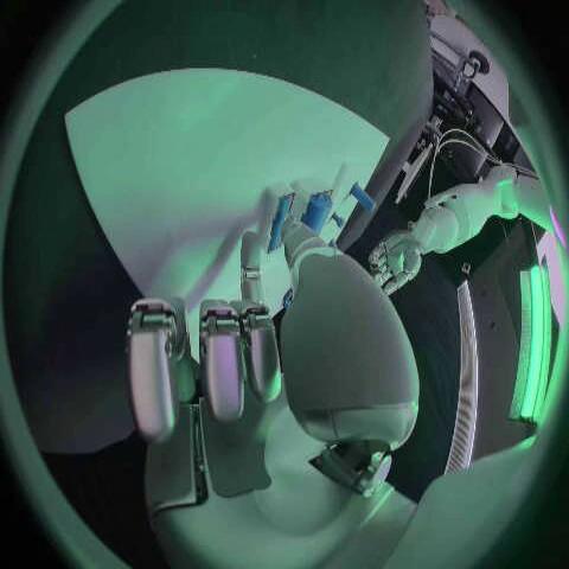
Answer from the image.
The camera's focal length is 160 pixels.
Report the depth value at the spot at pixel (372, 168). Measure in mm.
Approximately 260 mm.

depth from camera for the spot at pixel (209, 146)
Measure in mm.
I'd say 74 mm.

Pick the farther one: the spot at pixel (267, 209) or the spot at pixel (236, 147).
The spot at pixel (267, 209) is further.

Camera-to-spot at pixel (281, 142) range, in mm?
It's roughly 105 mm from the lens.

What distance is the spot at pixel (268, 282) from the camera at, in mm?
Estimated at 257 mm.

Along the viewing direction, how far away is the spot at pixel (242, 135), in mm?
The spot at pixel (242, 135) sits about 83 mm away.

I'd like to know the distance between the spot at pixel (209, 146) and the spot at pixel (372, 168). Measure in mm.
Straight line: 317 mm.

